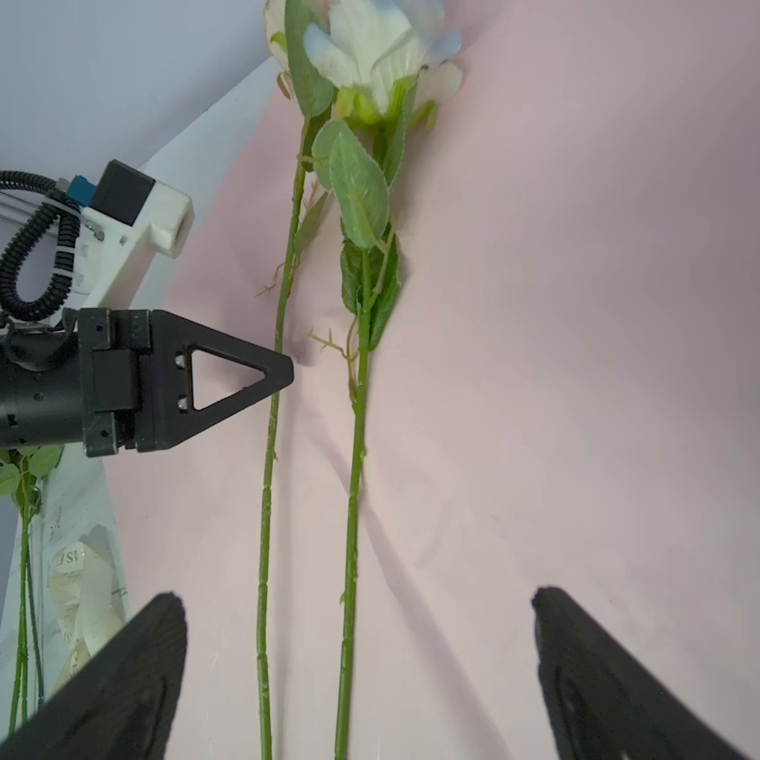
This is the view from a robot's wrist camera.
<question>I need to know whether the pink paper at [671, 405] is less than 8cm from the hand's fingertips.</question>
<answer>No</answer>
